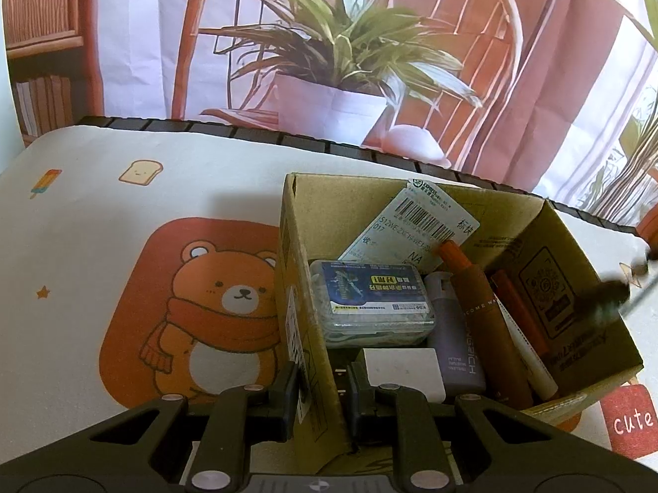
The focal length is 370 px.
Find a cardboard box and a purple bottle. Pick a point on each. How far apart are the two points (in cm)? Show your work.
Cardboard box: pixel (520, 237), depth ≈ 26.7 cm
Purple bottle: pixel (459, 367), depth ≈ 20.4 cm
Difference across the image ≈ 11.6 cm
Depth difference = 26.7 − 20.4 = 6.3 cm
Distance = √(difference across the image² + depth difference²) = √(11.6² + 6.3²) = 13.2 cm
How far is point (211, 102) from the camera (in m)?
0.423
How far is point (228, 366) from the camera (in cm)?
22.6
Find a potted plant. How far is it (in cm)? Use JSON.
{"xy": [344, 59], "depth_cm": 37.4}
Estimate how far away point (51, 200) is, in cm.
29.1
